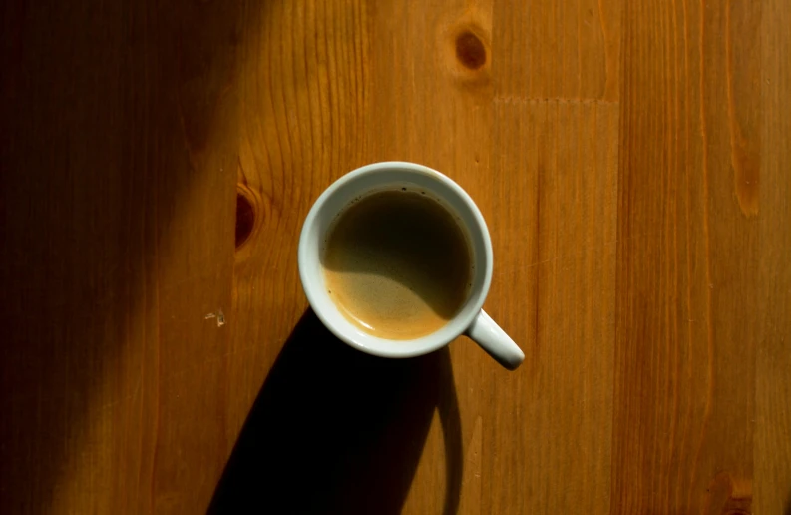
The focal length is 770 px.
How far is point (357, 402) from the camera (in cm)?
36.1
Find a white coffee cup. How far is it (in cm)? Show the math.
Location: (479, 249)
Edges: (323, 193), (519, 364)
Apparent span = √((519 - 323)² + (364 - 193)²) = 260 px
Actual span ≈ 10.8 cm
Depth = focal length · actual span / apparent span = 770 · 10.8 / 260 = 32.0 cm
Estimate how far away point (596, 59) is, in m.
0.371
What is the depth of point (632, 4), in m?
0.372
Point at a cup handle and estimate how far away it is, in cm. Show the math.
Location: (495, 341)
Edges: (473, 320), (519, 364)
Apparent span = √((519 - 473)² + (364 - 320)²) = 64 px
Actual span ≈ 2.6 cm
Depth = focal length · actual span / apparent span = 770 · 2.6 / 64 = 31.3 cm
